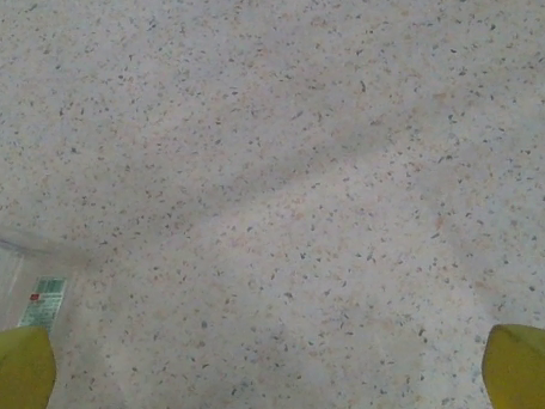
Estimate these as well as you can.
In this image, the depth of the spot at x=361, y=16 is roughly 296 millimetres.
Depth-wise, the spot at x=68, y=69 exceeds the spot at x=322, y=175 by 45 millimetres.
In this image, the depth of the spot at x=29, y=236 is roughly 295 millimetres.
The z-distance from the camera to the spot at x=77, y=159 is 303 millimetres.
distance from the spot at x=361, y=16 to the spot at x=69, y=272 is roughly 236 millimetres
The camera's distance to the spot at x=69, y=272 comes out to 257 millimetres.
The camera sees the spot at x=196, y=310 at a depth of 268 millimetres.
